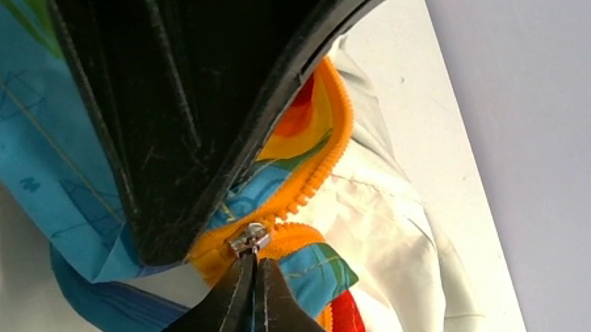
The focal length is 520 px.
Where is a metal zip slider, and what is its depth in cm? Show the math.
Pixel: (254, 238)
Edges: (235, 252), (266, 228)
Apparent size = √((266 - 235)² + (252 - 228)²) = 39 px
Real size ≈ 1.2 cm
Depth = focal length × real size / apparent size = 520 × 1.2 / 39 = 16.0 cm
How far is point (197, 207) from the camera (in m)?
0.136
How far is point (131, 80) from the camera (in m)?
0.128
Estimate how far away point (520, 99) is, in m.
0.705
